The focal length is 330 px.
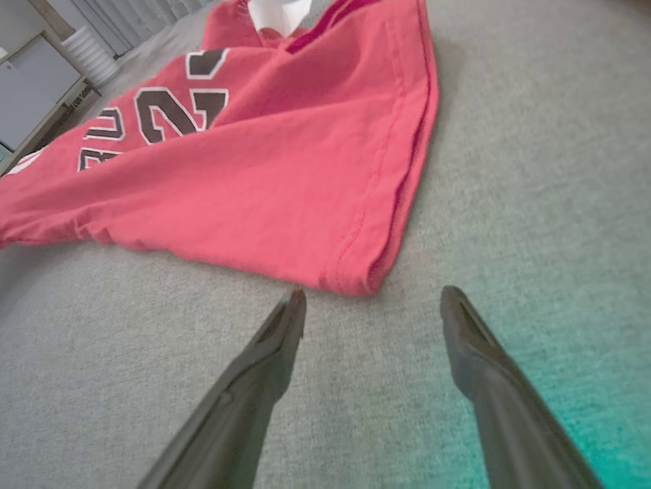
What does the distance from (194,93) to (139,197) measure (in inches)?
3.06

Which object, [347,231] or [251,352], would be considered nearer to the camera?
[251,352]

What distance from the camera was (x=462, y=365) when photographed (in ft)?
0.25

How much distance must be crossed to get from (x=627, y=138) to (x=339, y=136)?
0.367 ft

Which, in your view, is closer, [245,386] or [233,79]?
[245,386]

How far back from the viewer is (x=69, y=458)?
14.2 centimetres

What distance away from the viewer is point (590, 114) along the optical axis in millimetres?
114

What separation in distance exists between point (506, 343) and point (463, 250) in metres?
0.03

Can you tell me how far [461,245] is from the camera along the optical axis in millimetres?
110

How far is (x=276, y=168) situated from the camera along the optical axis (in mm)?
171

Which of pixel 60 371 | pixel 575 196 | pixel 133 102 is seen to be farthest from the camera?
pixel 133 102

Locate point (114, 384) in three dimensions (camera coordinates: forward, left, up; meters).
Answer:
(0.150, 0.091, -0.061)

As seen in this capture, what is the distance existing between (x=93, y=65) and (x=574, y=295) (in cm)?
360.6

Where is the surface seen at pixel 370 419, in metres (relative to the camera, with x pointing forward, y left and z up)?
(0.095, -0.013, -0.052)

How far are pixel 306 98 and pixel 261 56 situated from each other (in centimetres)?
4.8

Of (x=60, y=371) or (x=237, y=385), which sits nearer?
(x=237, y=385)

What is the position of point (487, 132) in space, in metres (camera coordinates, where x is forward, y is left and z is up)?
(0.131, -0.065, 0.045)

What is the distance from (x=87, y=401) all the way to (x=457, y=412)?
6.25 inches

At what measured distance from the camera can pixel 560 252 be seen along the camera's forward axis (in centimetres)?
9.3

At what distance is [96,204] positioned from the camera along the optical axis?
22.8 centimetres

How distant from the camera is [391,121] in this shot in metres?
0.15

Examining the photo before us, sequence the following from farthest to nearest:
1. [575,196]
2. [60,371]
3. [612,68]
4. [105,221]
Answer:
[105,221] → [60,371] → [612,68] → [575,196]

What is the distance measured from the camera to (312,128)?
16.8 cm
